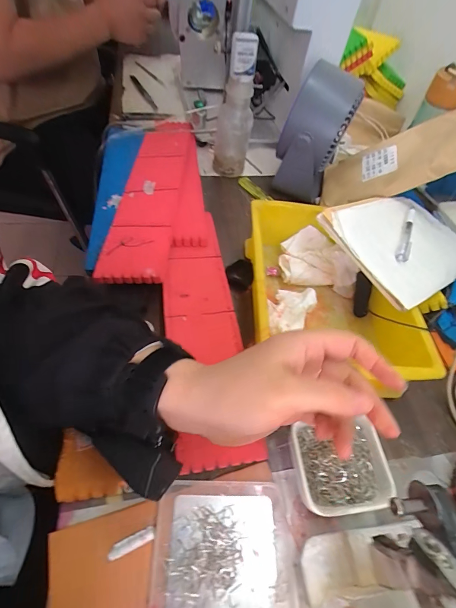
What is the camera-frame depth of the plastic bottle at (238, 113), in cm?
51.0
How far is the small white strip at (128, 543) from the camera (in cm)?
25.1
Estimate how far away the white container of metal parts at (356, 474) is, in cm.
29.1
